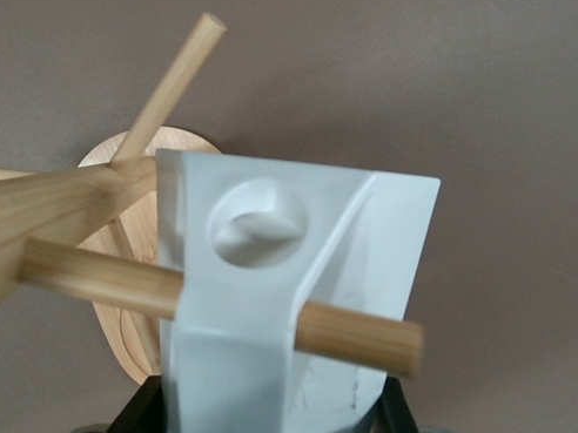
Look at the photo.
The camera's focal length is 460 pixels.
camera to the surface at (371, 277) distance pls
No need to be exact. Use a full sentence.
The estimated depth of the surface at (371, 277) from the camera is 12 centimetres.

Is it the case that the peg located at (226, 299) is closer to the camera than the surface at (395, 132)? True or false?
True

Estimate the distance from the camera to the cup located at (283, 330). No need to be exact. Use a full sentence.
The range from the camera to the cup located at (283, 330) is 9 centimetres.

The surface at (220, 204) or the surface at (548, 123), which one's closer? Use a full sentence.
Of the surface at (548, 123) and the surface at (220, 204), the one in front from the camera's view is the surface at (220, 204).

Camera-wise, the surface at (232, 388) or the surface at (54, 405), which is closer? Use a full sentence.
When the surface at (232, 388) and the surface at (54, 405) are compared by distance to the camera, the closer is the surface at (232, 388).

